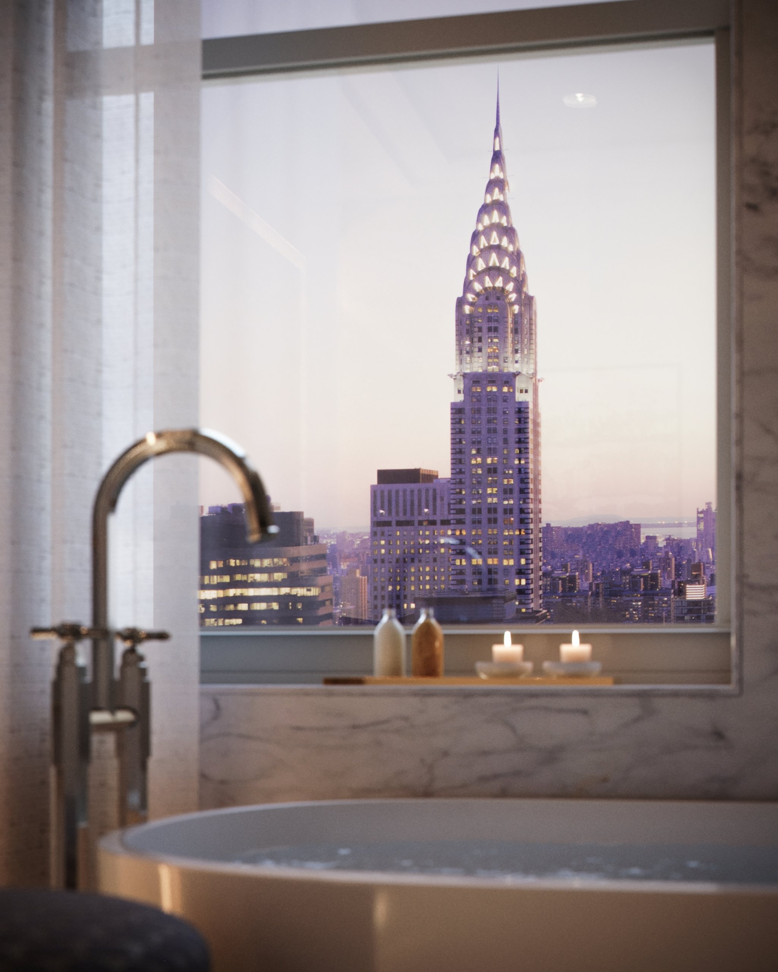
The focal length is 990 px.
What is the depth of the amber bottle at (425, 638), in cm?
242.2
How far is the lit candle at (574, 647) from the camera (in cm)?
237.7
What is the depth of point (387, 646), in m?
2.44
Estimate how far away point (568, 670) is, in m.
2.34
